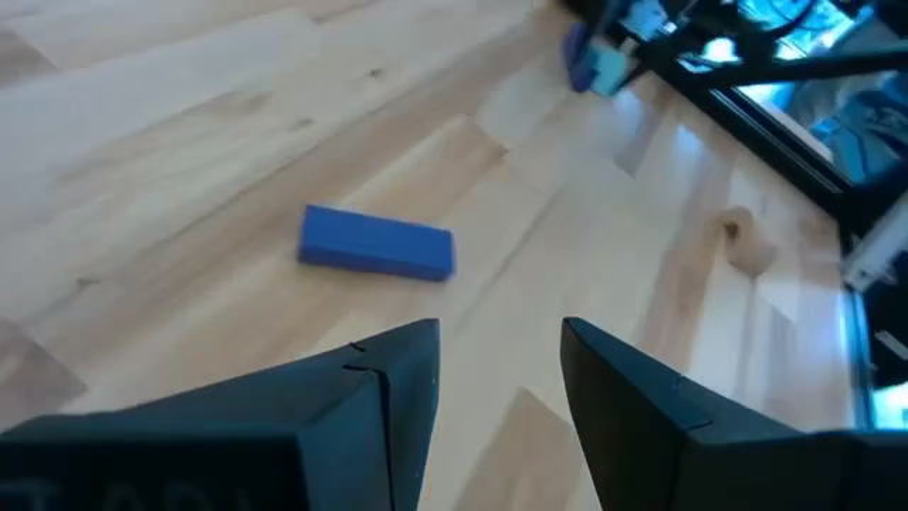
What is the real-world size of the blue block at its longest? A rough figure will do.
around 0.07 m
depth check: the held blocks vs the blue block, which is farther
It would be the held blocks.
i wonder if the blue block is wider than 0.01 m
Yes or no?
yes
